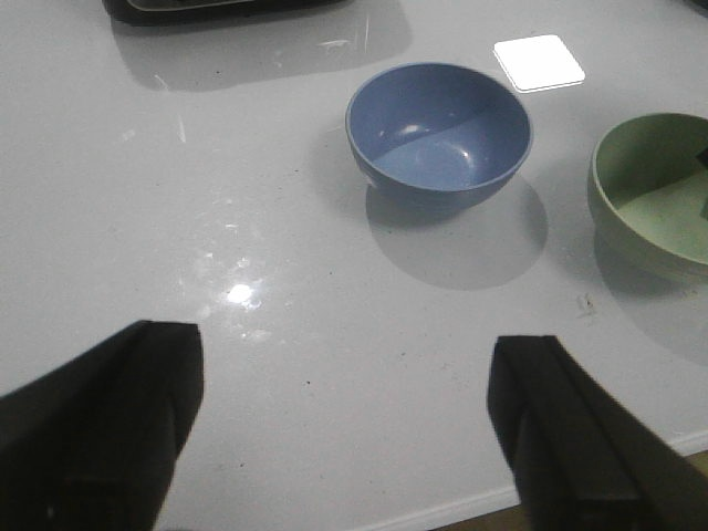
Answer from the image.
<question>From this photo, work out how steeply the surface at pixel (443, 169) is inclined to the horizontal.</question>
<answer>3°</answer>
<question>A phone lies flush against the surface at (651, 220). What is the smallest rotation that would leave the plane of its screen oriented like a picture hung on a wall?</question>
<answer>87°</answer>
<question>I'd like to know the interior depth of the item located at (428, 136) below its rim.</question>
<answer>52 mm</answer>
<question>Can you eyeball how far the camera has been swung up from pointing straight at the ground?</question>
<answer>33°</answer>
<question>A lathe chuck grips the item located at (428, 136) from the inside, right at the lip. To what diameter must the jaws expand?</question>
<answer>129 mm</answer>
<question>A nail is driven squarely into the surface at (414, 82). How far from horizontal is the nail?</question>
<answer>26°</answer>
